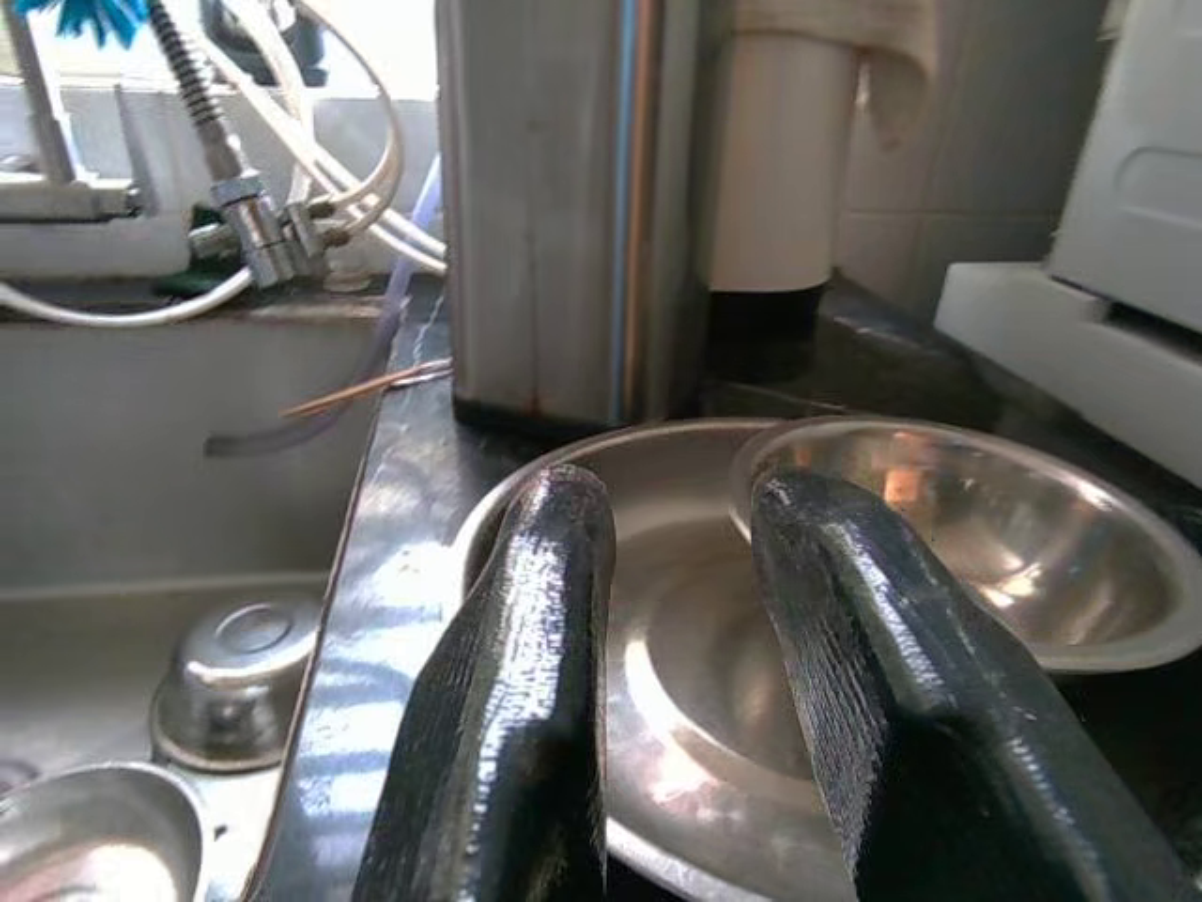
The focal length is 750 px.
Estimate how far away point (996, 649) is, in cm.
6.2
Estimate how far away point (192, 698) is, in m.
0.469
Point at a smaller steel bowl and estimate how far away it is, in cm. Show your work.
Location: (228, 696)
Edges: (206, 770), (253, 604)
Apparent size = √((253 - 206)² + (770 - 604)²) = 173 px
Physical size ≈ 10.7 cm
Distance = focal length × physical size / apparent size = 750 × 10.7 / 173 = 46.4 cm
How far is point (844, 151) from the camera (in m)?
0.451
